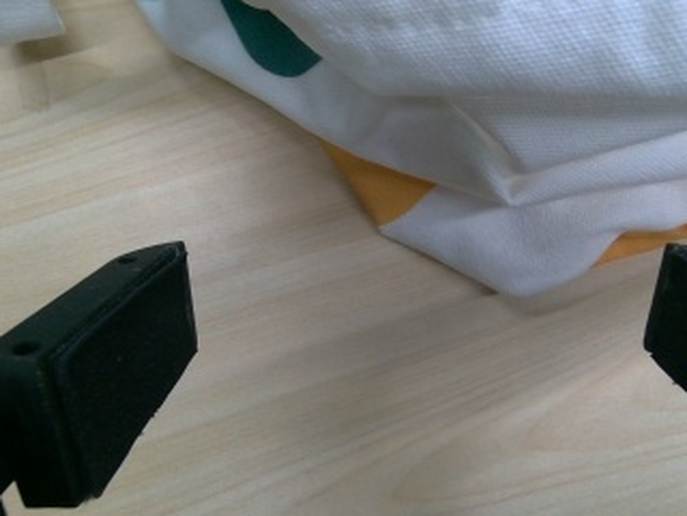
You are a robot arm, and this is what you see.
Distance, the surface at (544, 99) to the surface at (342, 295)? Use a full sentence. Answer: The segment joining the surface at (544, 99) and the surface at (342, 295) has a length of 9.0 cm.
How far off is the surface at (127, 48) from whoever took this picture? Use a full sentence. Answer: The surface at (127, 48) sits 18.3 cm from the camera.
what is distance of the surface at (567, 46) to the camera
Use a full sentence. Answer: The surface at (567, 46) lies at roughly 7.5 cm from the camera.
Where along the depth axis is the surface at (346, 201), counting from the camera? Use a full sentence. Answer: The picture puts the surface at (346, 201) at a depth of 16.1 cm.
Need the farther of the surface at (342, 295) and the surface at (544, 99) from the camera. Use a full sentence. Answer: Of the surface at (342, 295) and the surface at (544, 99), the one with the larger depth is the surface at (342, 295).
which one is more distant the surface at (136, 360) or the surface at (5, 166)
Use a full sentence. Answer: Depth comparison of the surface at (136, 360) and the surface at (5, 166): the farther is the surface at (5, 166).
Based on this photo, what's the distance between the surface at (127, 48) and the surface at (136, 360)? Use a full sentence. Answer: The straight-line distance between the surface at (127, 48) and the surface at (136, 360) is 15.1 cm.
